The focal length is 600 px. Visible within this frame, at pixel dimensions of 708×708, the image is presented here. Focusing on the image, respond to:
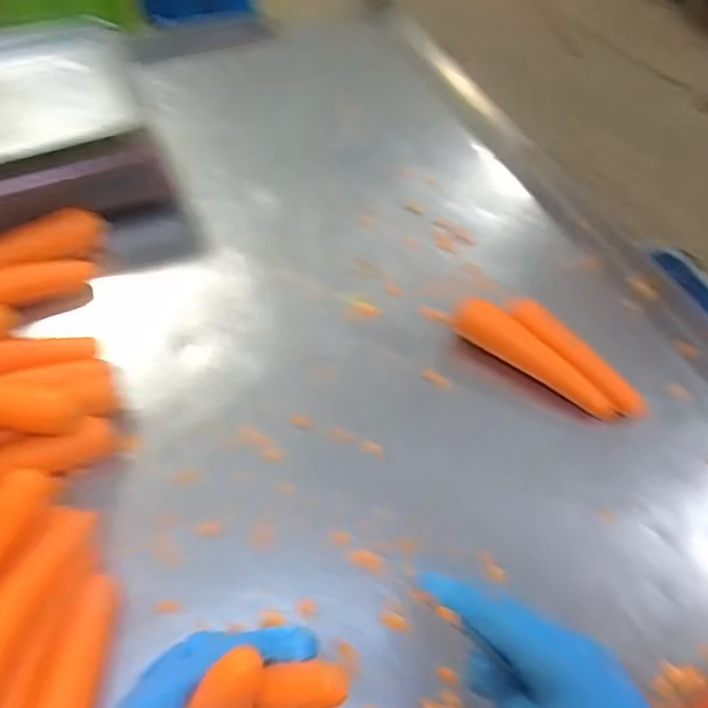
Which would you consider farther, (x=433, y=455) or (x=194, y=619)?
(x=433, y=455)

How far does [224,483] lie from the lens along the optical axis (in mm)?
595

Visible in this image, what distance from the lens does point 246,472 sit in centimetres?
60.3

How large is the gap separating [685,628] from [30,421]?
62.4cm

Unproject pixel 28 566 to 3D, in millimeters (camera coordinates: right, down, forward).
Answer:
(-269, 176, 499)

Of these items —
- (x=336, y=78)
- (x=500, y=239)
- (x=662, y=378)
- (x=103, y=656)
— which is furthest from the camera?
(x=336, y=78)

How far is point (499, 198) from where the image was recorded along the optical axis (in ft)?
2.755

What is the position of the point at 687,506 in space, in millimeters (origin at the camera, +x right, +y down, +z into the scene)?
(333, 152, 602)

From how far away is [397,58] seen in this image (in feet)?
3.103

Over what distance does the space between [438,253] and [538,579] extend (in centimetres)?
40.3

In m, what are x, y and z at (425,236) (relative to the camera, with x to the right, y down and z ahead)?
(0.093, -0.153, 0.787)

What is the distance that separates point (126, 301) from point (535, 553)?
0.529 metres

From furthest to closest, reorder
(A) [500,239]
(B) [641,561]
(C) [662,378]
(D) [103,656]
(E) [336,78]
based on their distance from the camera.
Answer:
(E) [336,78], (A) [500,239], (C) [662,378], (B) [641,561], (D) [103,656]

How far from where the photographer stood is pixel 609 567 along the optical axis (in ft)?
1.855

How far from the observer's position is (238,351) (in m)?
0.687

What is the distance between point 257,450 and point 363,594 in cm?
17.6

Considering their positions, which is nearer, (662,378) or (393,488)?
(393,488)

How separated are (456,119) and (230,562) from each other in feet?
2.305

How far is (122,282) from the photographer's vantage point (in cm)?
72.9

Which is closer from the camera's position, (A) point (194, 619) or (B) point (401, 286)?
(A) point (194, 619)

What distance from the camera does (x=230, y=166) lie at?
810 millimetres

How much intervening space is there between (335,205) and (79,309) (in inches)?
13.62

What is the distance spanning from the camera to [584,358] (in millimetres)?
656
